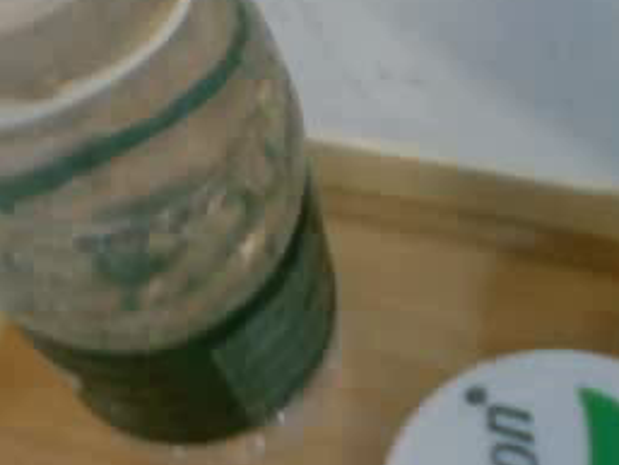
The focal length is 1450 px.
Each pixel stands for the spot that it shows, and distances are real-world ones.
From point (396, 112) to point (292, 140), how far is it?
13.0 cm

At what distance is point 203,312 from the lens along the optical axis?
230 mm

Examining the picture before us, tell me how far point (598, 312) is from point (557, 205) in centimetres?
2.6

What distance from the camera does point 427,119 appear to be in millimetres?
354

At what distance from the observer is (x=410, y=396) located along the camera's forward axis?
1.070 feet

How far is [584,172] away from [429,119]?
3.9 centimetres

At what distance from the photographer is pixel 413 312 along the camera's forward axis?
0.33m

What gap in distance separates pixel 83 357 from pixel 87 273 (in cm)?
3.5

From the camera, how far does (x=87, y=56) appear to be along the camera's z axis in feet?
0.58

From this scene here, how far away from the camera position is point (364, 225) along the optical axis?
34.4cm

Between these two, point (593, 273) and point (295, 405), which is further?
point (593, 273)

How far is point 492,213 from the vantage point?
34.1 cm

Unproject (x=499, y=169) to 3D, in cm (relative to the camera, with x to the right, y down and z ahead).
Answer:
(4.3, -1.4, 33.3)

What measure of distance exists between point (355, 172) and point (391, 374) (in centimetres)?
4.9

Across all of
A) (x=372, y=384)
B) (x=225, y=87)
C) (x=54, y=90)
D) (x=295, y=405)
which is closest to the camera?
(x=54, y=90)

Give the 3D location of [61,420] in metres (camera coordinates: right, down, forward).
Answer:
(-0.057, 0.043, 0.333)

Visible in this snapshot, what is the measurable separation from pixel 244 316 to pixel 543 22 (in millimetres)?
155

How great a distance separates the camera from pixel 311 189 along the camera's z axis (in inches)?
9.77

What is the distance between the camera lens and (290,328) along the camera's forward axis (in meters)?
0.26

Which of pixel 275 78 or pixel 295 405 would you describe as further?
pixel 295 405

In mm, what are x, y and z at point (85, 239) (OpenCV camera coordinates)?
(-32, 1, 205)

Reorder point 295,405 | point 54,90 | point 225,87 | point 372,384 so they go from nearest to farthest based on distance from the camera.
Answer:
point 54,90 < point 225,87 < point 295,405 < point 372,384

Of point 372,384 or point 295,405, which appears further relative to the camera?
point 372,384
